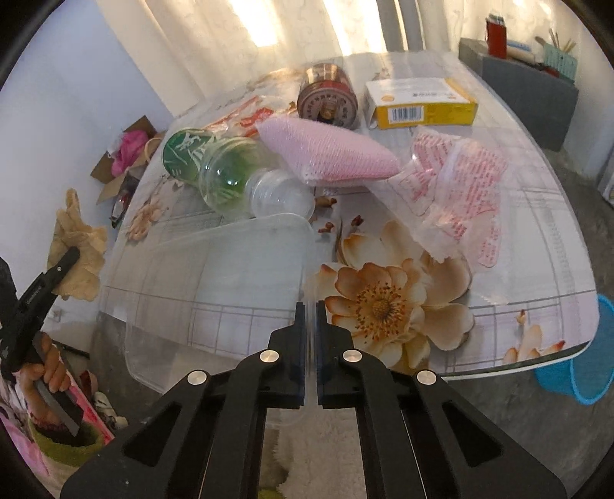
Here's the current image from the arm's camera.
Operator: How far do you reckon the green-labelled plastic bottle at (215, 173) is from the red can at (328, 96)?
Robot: 12.9 cm
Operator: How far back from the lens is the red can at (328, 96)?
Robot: 19.2 cm
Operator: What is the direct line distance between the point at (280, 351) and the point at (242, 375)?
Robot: 2.0 cm
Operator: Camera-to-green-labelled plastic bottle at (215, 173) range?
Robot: 16.2 cm
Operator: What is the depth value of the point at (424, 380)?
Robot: 6.2 cm
